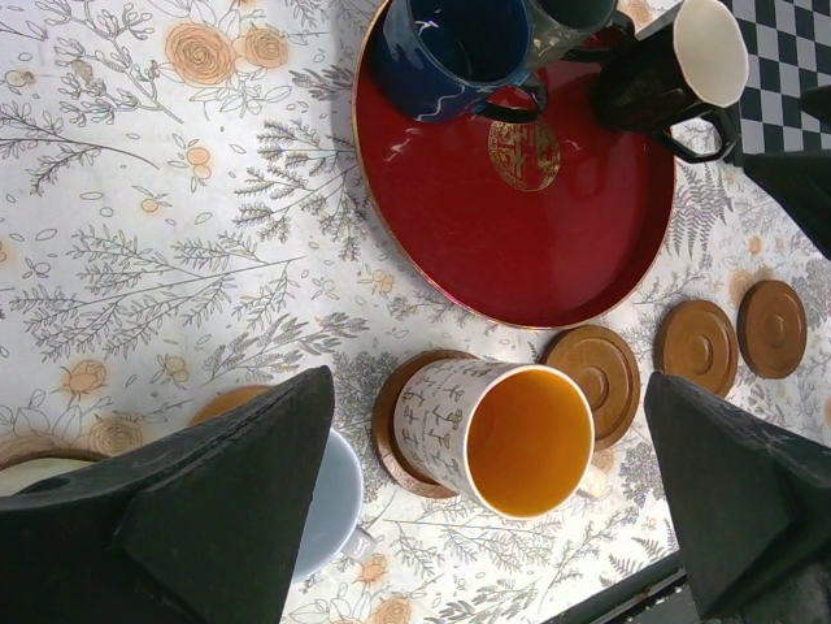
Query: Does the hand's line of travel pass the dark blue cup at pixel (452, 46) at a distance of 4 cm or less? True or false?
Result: false
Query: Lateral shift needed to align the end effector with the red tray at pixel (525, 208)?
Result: right by 2.4 cm
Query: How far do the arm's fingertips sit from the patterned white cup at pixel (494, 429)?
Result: roughly 25.3 cm
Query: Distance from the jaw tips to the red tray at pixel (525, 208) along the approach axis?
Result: roughly 28.5 cm
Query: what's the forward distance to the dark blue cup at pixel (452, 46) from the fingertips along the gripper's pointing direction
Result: roughly 35.4 cm
